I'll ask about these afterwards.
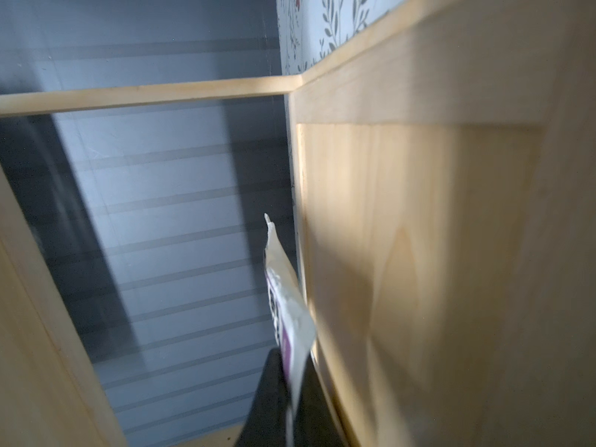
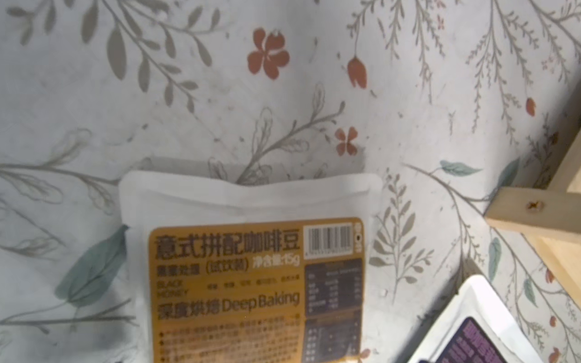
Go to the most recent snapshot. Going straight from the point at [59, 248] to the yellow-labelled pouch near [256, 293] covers 0.065m.
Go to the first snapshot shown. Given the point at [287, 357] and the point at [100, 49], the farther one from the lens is the point at [100, 49].
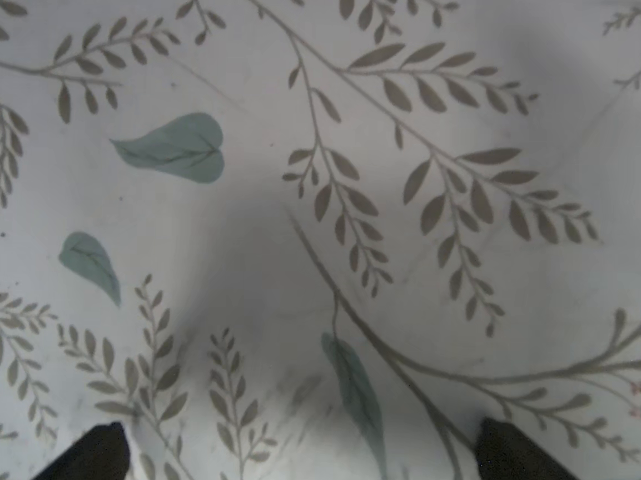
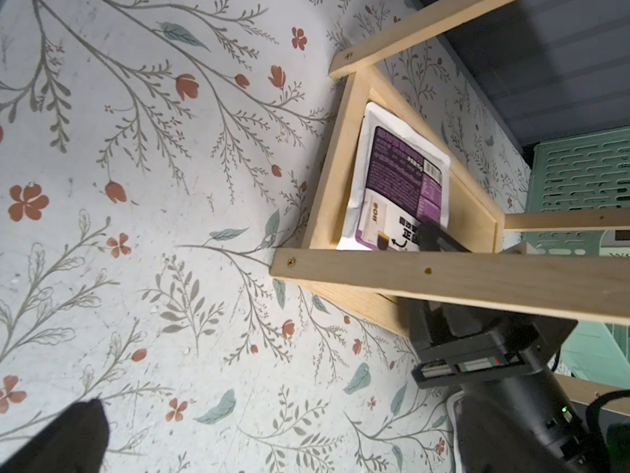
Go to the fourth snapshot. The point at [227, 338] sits 0.234m from the camera.
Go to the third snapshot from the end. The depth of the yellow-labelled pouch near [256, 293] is 0.103m.
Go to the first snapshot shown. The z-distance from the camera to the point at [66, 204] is 0.326m.
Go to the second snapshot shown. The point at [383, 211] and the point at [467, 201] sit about 0.052m from each other.
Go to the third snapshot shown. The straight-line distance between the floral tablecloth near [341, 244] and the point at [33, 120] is 0.096m.
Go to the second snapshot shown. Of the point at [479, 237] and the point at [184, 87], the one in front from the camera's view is the point at [184, 87].
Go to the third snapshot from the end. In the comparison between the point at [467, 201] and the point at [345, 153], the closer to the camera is the point at [345, 153].
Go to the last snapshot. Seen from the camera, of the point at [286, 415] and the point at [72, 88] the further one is the point at [286, 415].
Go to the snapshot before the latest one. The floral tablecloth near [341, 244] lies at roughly 0.102m from the camera.
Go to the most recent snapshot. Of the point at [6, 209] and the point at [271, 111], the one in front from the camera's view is the point at [6, 209].
